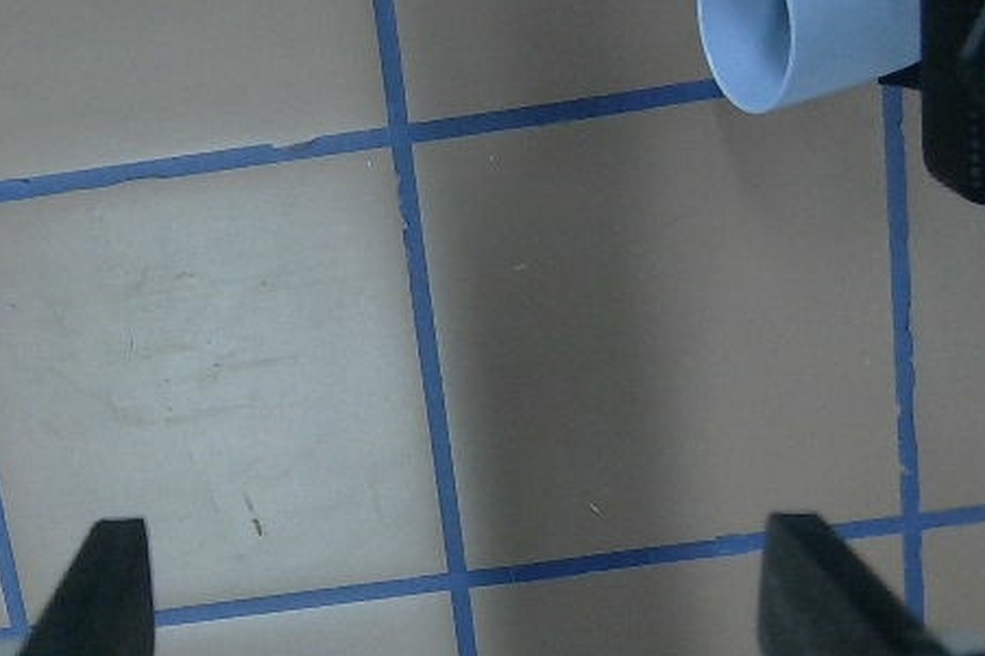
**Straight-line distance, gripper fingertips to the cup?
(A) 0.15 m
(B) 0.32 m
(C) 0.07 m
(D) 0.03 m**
B

